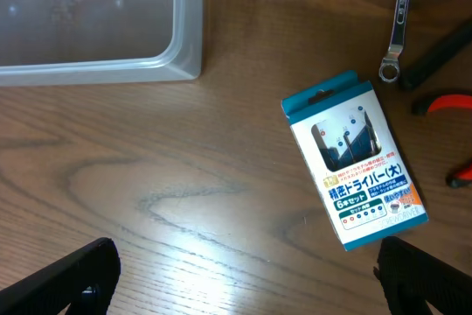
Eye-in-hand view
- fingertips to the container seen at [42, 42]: 8.5 inches to the left, 2.3 inches up, 9.8 inches forward.
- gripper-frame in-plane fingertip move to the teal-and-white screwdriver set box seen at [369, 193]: 4.3 inches to the right, 2.3 inches down.
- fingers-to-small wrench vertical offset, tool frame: 1.7 inches up.
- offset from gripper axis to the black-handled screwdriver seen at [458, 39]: 7.3 inches to the right, 2.4 inches up.
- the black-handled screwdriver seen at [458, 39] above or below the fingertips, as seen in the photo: Above.
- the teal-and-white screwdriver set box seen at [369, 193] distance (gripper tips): 7.3 inches.
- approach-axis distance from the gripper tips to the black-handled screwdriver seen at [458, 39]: 7.6 inches.
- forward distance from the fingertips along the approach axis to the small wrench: 7.7 inches.
